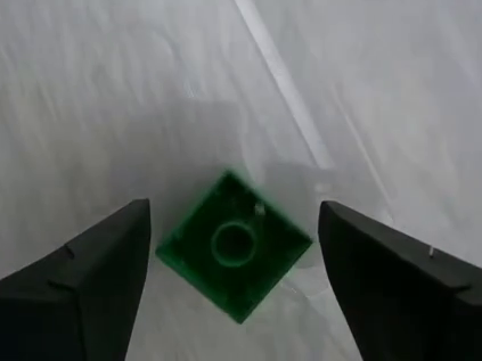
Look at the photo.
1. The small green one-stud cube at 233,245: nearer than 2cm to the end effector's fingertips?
yes
